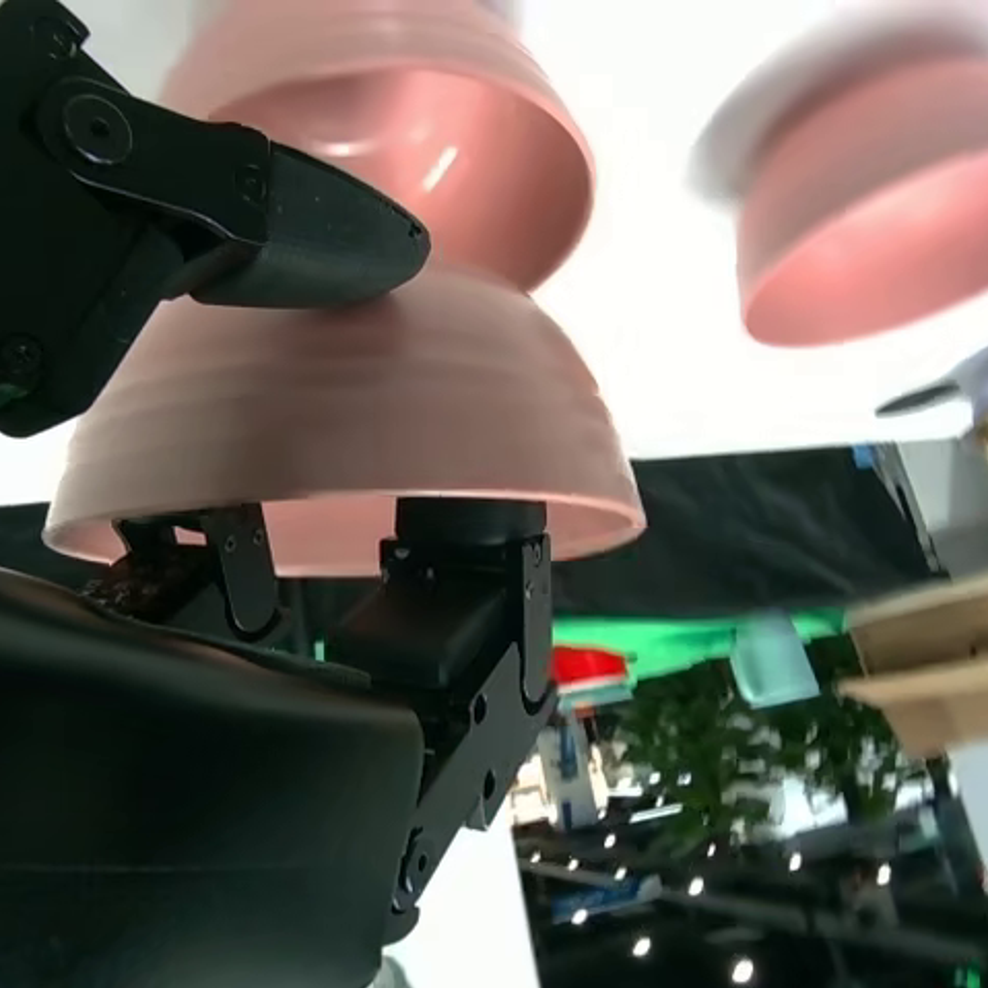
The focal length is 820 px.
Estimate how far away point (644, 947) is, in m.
4.985
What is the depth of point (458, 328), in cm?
13.2
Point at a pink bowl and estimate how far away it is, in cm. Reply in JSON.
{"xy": [446, 386], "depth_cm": 12.4}
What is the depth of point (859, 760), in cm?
325.5
